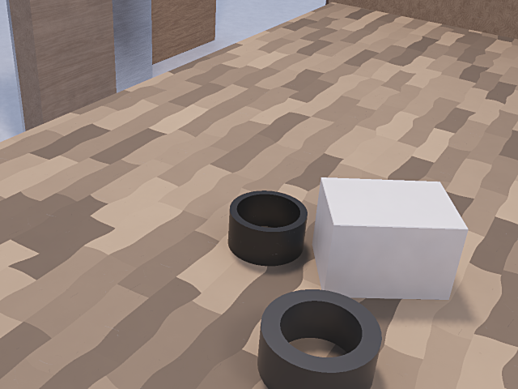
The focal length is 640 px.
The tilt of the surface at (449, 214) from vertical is 90 deg.
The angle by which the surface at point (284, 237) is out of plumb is 0 deg.
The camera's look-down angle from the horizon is 30 deg.
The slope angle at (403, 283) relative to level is 90 deg.
